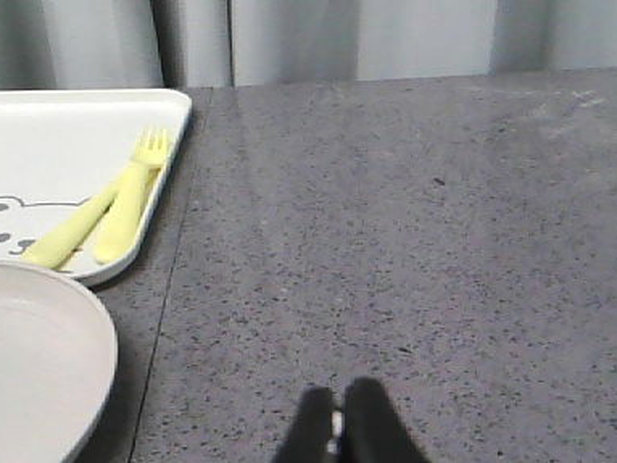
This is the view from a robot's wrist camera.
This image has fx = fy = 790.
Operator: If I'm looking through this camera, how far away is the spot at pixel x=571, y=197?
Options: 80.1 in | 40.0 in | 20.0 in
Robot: 20.0 in
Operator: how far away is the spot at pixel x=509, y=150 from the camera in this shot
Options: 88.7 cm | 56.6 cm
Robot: 56.6 cm
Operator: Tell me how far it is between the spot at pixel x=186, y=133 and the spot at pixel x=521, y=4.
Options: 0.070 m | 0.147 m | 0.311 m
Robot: 0.311 m
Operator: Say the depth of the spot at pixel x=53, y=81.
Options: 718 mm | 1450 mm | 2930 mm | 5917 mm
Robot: 718 mm
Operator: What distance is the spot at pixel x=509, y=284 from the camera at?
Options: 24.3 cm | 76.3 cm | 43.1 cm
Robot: 43.1 cm
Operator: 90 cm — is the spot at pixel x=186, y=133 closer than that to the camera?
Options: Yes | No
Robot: Yes
